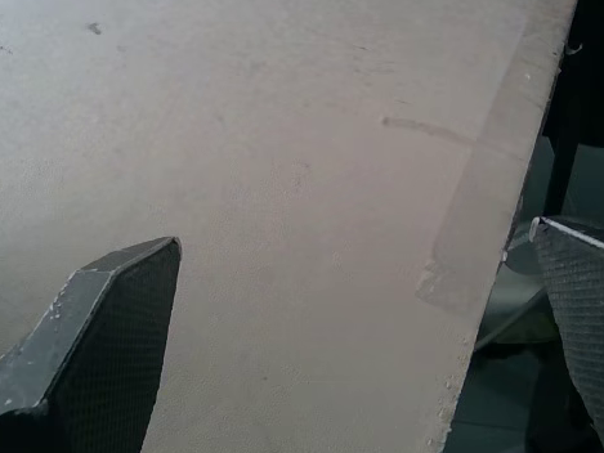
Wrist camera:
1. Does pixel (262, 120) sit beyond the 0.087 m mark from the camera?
yep
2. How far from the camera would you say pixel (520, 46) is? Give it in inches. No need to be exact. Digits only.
10
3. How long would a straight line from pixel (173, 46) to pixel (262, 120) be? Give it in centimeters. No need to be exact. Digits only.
6
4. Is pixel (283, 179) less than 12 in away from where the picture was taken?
yep
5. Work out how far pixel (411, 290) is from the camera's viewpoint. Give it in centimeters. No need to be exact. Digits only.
15
